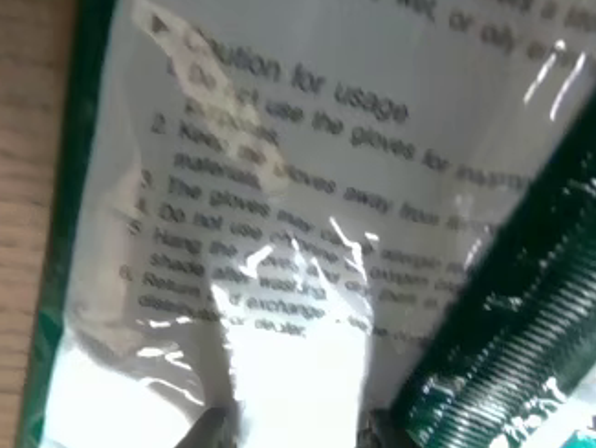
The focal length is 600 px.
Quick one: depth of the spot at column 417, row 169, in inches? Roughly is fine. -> 3 in.
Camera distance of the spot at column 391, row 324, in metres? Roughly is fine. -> 0.08 m.
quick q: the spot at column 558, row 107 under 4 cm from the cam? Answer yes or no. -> No.
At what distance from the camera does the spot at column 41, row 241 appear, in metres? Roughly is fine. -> 0.08 m.
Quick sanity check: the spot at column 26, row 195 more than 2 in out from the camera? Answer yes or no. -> Yes.
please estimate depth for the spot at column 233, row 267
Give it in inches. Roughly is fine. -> 3 in.
